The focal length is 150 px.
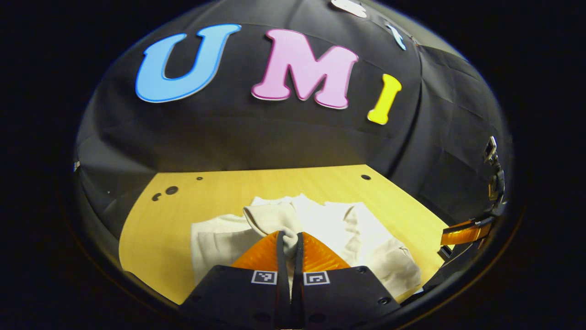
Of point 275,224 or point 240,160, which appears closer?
point 275,224

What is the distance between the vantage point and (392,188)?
560mm

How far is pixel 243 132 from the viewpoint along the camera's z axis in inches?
18.22

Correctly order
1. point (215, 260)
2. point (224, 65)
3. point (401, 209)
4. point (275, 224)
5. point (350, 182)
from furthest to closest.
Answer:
1. point (350, 182)
2. point (401, 209)
3. point (224, 65)
4. point (215, 260)
5. point (275, 224)

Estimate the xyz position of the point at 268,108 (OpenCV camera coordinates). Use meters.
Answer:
(-0.078, -0.217, 0.428)

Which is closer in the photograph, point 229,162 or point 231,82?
point 231,82

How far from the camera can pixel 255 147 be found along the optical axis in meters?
0.53

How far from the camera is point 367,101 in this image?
1.673 ft

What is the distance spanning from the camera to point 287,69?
350 mm

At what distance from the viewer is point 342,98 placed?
18.46 inches

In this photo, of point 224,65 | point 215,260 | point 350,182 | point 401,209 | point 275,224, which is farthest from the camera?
point 350,182

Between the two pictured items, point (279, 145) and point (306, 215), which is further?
point (279, 145)

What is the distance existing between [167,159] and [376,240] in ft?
2.47

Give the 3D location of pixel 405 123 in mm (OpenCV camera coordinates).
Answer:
(673, -306, 644)

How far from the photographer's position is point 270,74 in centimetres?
34.9

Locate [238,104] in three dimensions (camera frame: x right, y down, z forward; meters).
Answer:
(-0.165, -0.221, 0.386)

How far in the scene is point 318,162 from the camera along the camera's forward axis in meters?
0.66

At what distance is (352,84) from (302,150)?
36.7 centimetres

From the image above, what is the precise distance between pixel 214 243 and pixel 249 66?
1.707 feet

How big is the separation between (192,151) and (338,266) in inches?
22.20

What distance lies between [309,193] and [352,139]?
13.80 inches

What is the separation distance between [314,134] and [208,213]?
1.560 ft

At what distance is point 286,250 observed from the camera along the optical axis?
101 mm
